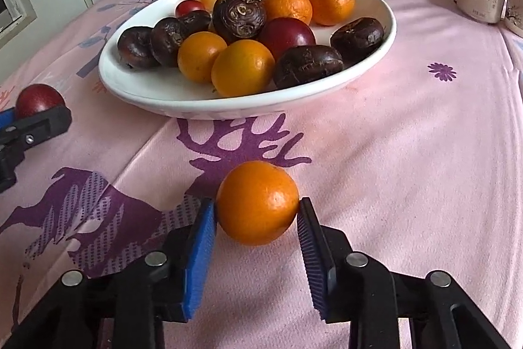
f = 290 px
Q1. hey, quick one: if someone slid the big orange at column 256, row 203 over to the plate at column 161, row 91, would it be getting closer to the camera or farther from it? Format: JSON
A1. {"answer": "farther"}

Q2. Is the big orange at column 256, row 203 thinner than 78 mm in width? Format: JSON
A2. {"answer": true}

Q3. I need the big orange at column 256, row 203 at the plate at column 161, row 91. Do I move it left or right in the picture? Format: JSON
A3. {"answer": "left"}

